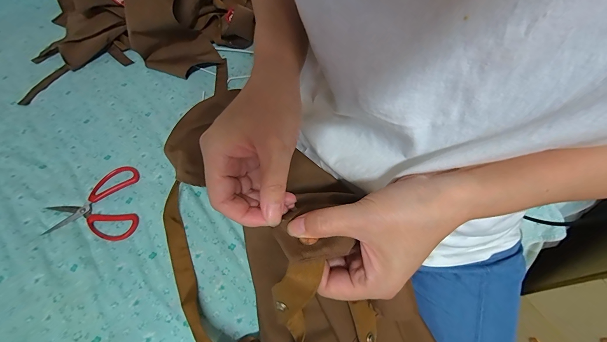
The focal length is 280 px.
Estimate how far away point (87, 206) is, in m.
0.47
